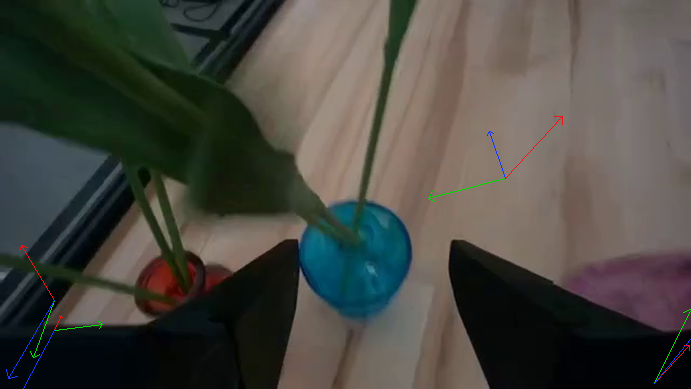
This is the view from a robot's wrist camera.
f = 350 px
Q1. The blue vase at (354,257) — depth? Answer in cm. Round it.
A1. 21

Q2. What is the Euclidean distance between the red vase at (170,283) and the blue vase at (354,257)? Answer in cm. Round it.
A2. 10

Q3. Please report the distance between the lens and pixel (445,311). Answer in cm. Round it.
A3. 27

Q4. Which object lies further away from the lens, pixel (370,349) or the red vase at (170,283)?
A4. pixel (370,349)

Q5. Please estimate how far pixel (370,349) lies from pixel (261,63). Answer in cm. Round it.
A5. 35

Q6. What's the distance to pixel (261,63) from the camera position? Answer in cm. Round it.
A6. 43

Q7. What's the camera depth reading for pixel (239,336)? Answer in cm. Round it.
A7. 6

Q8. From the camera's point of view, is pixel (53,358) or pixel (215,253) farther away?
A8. pixel (215,253)

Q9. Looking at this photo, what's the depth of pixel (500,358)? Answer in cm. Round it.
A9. 8

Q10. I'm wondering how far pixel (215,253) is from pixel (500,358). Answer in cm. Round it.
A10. 28

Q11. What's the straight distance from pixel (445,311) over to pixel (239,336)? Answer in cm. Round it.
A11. 24

